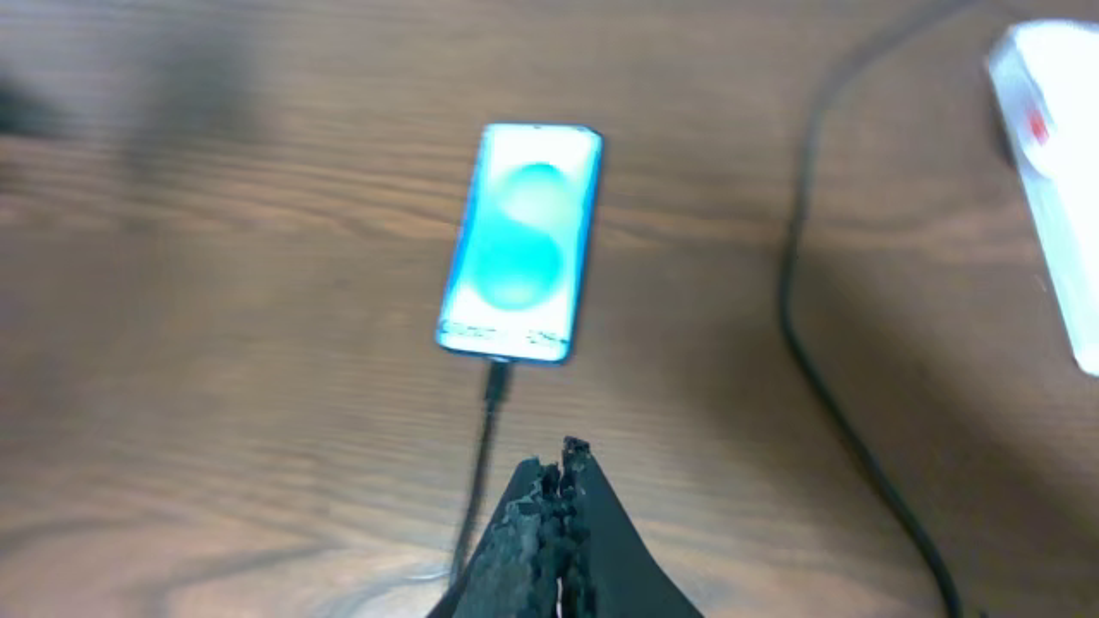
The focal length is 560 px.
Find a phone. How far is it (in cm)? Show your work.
Pixel: (517, 266)
Endpoints: (460, 229), (584, 249)
Size in the image = √((584 - 460)² + (249 - 229)²) = 126 px
Physical size ≈ 7.7 cm
Distance from the camera = focal length × physical size / size in the image = 560 × 7.7 / 126 = 34.2 cm
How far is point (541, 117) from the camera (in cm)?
37.4
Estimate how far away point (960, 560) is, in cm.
25.1
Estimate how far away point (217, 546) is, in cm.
29.1
